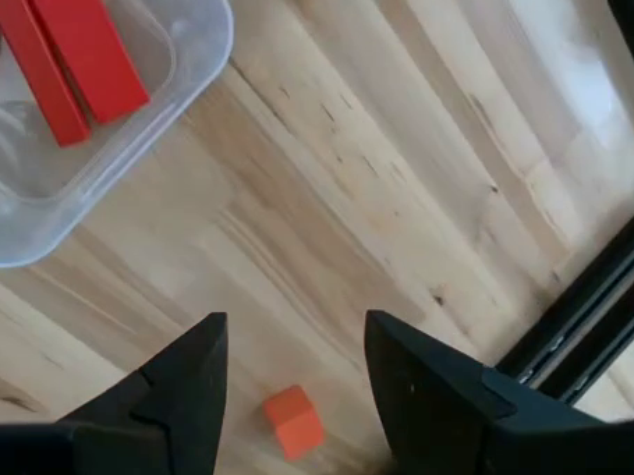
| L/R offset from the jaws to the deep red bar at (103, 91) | 87 mm left |
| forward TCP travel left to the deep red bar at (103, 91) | 137 mm |
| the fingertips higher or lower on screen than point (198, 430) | higher |
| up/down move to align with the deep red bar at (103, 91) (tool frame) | 52 mm up |
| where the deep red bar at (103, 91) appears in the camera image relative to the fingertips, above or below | above |
